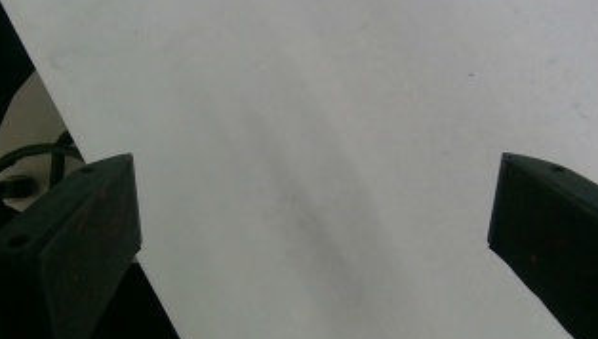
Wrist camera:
If you measured straight from point 267,330 to point 557,124 with a ruler, what would you get?
[A] 36 millimetres
[B] 322 millimetres
[C] 155 millimetres
[D] 75 millimetres
Answer:
C
If you measured straight from point 174,63 to point 389,292 with a ruler, what would you get?
[A] 140 millimetres
[B] 290 millimetres
Answer:
A
If you measured straight from point 200,27 to point 75,69 with a ruler, what would you get?
[A] 108 millimetres
[B] 335 millimetres
[C] 61 millimetres
[D] 190 millimetres
Answer:
C
